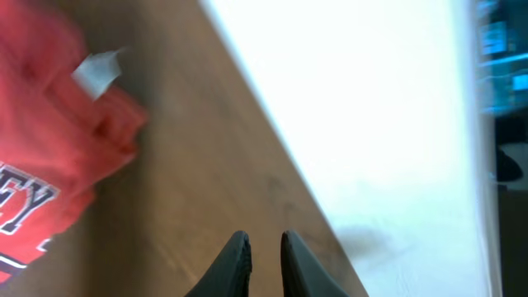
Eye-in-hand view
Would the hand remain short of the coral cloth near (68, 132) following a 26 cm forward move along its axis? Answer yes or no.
no
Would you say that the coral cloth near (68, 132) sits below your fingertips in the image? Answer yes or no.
No.
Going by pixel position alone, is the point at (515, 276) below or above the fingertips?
The point at (515, 276) appears below the fingertips in the image.
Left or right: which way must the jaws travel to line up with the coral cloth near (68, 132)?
Left for the coral cloth near (68, 132).
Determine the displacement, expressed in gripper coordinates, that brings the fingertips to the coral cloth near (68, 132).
It's 18.2 cm left, 2.2 cm down and 15.6 cm forward in the gripper's frame.
